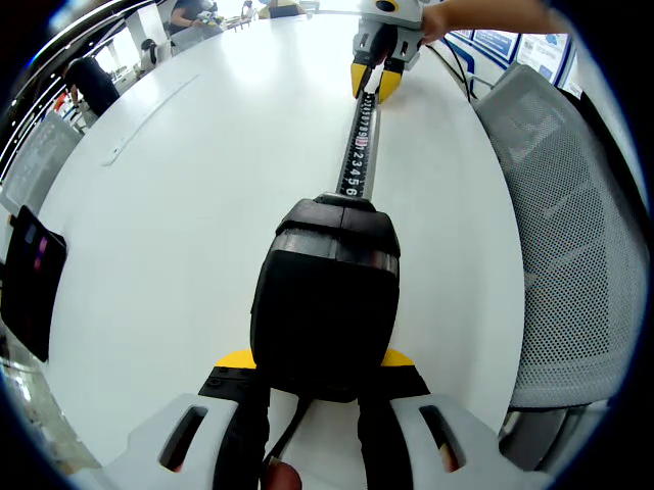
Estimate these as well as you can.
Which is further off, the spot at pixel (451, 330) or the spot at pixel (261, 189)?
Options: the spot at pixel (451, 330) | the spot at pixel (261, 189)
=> the spot at pixel (261, 189)
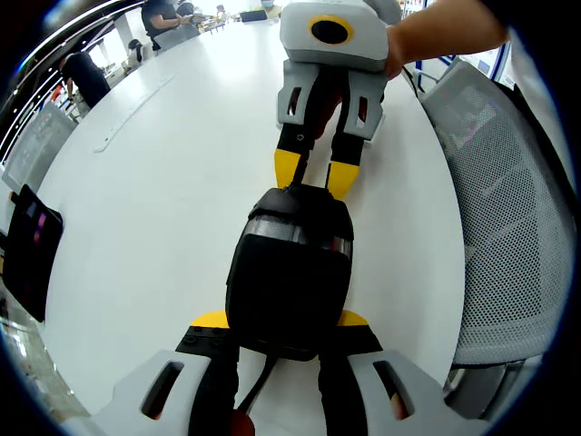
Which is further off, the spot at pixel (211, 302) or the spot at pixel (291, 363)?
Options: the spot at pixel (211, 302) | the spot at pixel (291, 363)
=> the spot at pixel (211, 302)
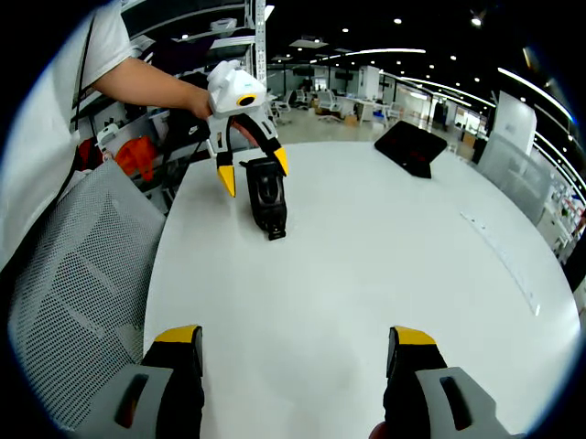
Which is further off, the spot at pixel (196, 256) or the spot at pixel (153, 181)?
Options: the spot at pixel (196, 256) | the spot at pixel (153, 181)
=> the spot at pixel (153, 181)
